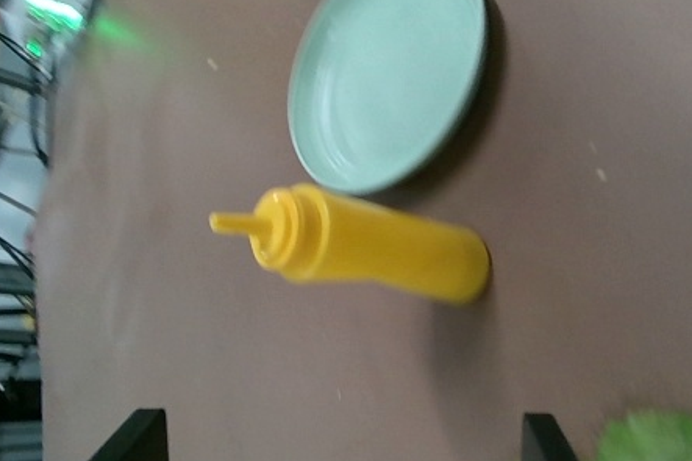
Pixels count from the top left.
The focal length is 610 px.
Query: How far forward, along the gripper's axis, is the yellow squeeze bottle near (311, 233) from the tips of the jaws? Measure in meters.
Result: 0.116 meters
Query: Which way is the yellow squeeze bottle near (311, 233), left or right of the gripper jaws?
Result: left
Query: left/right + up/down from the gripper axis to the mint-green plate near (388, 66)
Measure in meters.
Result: right by 0.013 meters; up by 0.131 meters
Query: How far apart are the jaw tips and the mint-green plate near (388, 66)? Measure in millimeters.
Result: 349 millimeters
